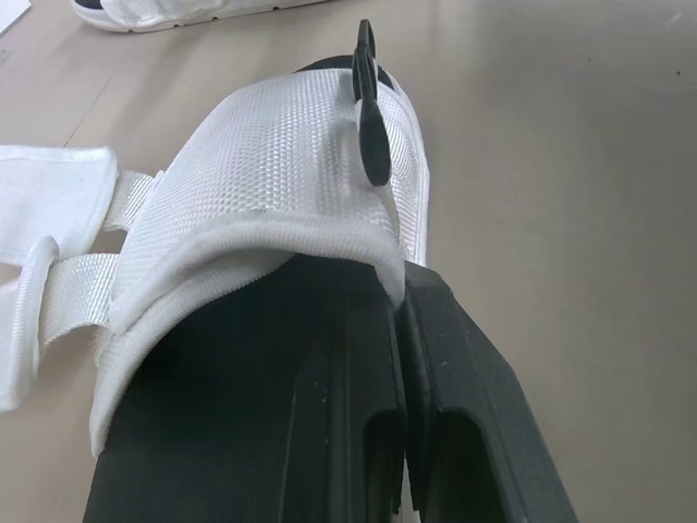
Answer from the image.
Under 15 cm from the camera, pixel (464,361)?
Yes
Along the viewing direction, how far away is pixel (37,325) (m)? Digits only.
0.138
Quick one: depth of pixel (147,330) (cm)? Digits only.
8.1
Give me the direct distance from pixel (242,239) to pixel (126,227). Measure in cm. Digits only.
12.2
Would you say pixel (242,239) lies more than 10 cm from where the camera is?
No
